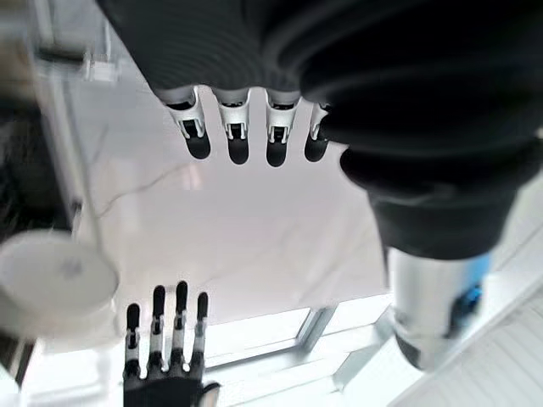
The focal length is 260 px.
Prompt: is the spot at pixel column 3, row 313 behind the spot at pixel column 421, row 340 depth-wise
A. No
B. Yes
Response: B

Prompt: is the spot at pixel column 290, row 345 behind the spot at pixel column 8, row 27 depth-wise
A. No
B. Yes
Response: B

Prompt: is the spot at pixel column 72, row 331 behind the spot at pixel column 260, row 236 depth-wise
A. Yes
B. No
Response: B

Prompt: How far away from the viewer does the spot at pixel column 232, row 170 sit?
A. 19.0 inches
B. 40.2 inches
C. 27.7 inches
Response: C

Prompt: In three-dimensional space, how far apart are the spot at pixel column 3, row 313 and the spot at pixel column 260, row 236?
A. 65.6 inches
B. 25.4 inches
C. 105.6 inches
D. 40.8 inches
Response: B

